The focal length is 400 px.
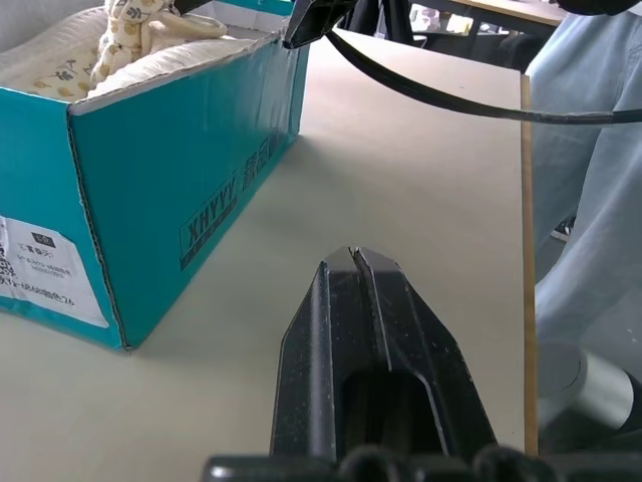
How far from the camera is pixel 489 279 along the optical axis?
19.9 centimetres

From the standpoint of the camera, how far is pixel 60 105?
92mm

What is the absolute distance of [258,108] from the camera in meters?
0.20

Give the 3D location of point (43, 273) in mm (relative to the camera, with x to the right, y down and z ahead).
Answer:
(-91, 10, 130)

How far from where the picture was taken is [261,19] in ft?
0.89

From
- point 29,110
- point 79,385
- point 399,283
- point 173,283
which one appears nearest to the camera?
point 399,283

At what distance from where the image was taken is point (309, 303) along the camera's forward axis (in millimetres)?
73

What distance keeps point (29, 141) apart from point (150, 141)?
31 mm

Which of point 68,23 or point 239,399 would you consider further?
point 68,23

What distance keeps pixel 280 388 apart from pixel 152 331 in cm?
10.5

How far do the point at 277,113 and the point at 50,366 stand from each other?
169mm

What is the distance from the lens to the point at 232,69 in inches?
6.27

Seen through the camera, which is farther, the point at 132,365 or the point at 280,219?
the point at 280,219

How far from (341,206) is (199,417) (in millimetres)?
142

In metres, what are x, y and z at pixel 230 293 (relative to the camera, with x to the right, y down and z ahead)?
(-0.039, 0.022, 0.170)

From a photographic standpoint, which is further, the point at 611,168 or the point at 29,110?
the point at 611,168

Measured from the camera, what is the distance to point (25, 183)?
10.9 centimetres

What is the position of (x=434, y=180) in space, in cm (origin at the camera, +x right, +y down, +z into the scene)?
(7.8, -4.2, 27.2)

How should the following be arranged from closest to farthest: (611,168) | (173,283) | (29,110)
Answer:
1. (29,110)
2. (173,283)
3. (611,168)

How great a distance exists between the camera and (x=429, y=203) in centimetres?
24.9

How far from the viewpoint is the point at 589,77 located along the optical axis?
59.6 cm

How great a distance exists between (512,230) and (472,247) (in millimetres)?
34

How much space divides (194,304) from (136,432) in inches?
2.14
